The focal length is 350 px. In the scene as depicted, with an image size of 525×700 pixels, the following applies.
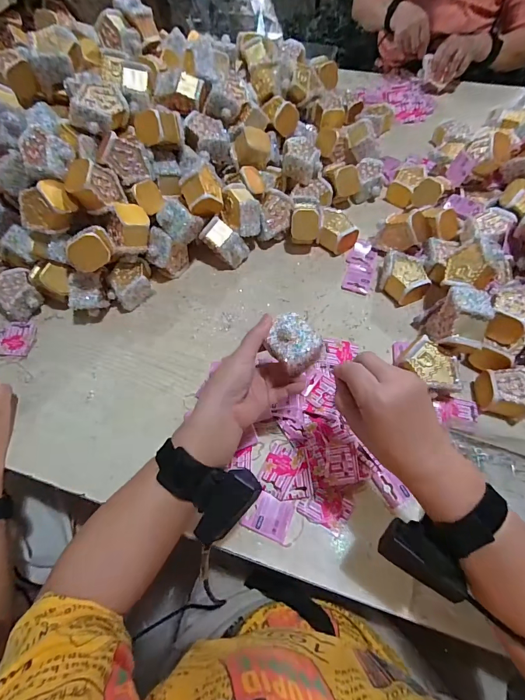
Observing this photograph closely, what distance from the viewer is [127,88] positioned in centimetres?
55.1

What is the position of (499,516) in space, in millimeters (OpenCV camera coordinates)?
(189, 133, 281)

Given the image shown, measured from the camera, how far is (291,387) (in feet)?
1.289

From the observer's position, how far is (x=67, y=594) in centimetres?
28.6

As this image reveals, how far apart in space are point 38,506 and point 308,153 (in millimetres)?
792

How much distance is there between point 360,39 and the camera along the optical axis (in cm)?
201.4

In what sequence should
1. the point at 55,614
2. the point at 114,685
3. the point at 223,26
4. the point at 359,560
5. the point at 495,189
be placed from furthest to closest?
the point at 223,26, the point at 495,189, the point at 359,560, the point at 55,614, the point at 114,685

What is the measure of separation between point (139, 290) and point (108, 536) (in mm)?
384

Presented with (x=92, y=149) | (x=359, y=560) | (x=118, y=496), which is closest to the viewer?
(x=118, y=496)

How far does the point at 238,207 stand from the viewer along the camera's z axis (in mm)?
579

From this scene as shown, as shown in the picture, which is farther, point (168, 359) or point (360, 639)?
point (168, 359)

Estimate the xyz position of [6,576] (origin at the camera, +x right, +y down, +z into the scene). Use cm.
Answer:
(-34.6, 30.5, 47.6)

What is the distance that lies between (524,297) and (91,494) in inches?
24.86

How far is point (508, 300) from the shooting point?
0.474 m

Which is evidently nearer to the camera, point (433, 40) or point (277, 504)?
point (277, 504)

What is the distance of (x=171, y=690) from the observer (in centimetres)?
25.3

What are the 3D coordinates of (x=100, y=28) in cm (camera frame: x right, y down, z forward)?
(-28.6, -56.8, 62.3)

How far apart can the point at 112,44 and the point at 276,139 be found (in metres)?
0.334

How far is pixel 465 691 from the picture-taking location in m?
0.437

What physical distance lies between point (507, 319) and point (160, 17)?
214.1 cm

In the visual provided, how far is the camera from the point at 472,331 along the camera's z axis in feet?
1.474

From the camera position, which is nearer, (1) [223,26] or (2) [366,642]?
(2) [366,642]

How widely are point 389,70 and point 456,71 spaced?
10.25 inches
